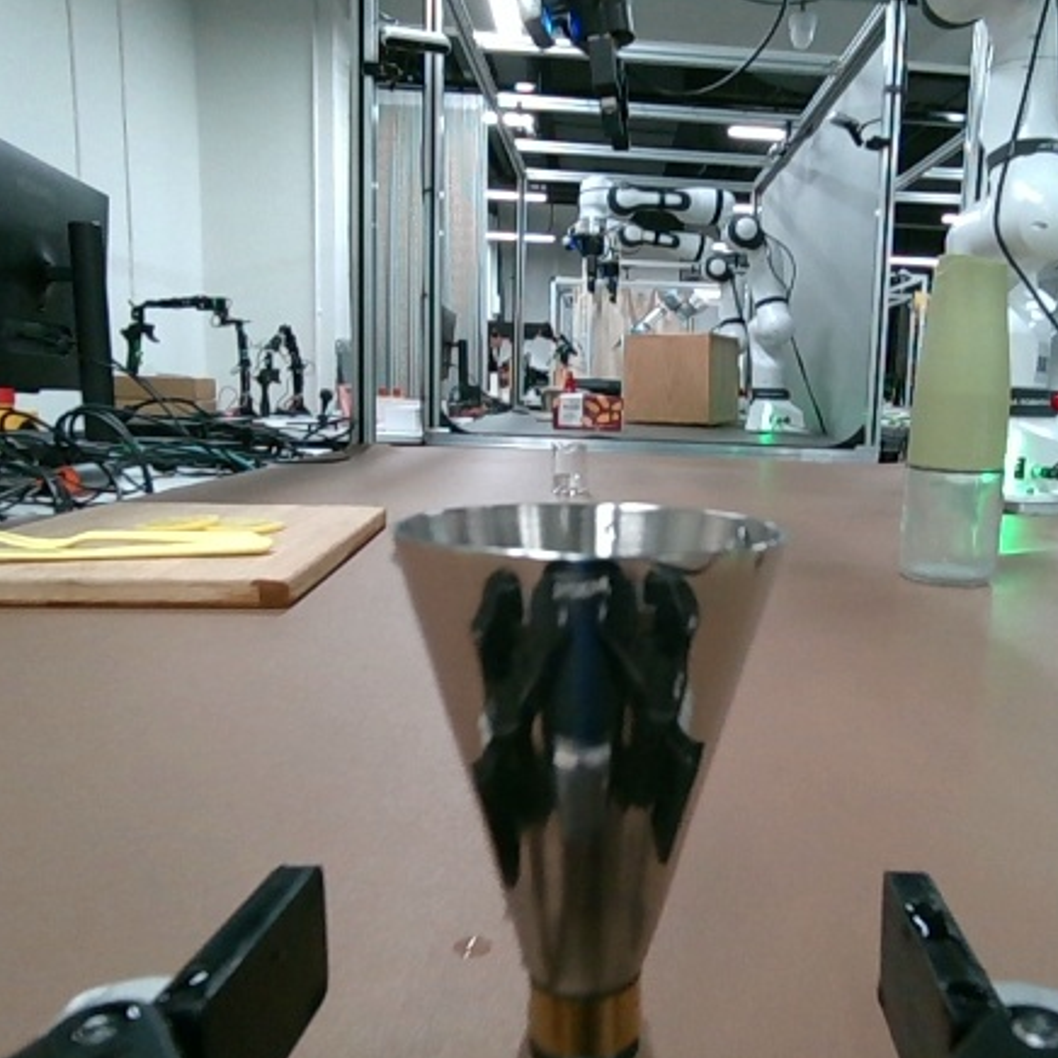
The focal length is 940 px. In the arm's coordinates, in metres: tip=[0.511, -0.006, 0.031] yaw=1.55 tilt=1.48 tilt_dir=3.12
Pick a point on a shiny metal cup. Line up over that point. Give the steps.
Shiny metal cup: pixel (586, 741)
Going straight down, the gripper lands at: (607, 976)
Gap right in the picture ≈ -0.002 m
Gap up in the picture ≈ -0.027 m, ignoring height (the point only appears above the landing spot because of the viewpoint)
Picture right, in the arm's axes = (cos(yaw), sin(yaw)) = (cos(1.55), sin(1.55)) = (0.021, 1.000)
Picture up, in the arm's axes = (-sin(yaw), cos(yaw)) = (-1.000, 0.021)
Move = gap right × picture right + gap up × picture up = -0.002 × (0.021, 1.000) + (-0.027) × (-1.000, 0.021) = (0.027, -0.003) m
Goal = tip + move = (0.511, -0.006) + (0.027, -0.003) = (0.538, -0.009) m
Length of the move = √(0.027² + (-0.003)²) = 0.027 m
Lined up already (within 0.02 m)? 0.027 ≥ 0.02, so no
